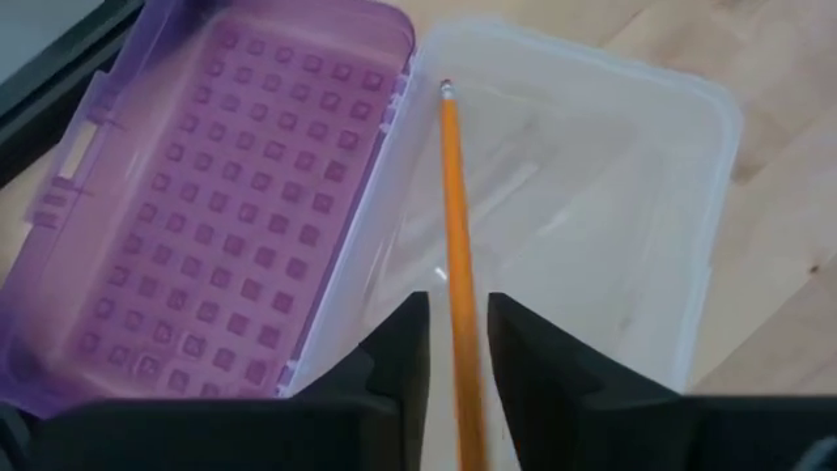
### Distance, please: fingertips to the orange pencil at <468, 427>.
31 millimetres

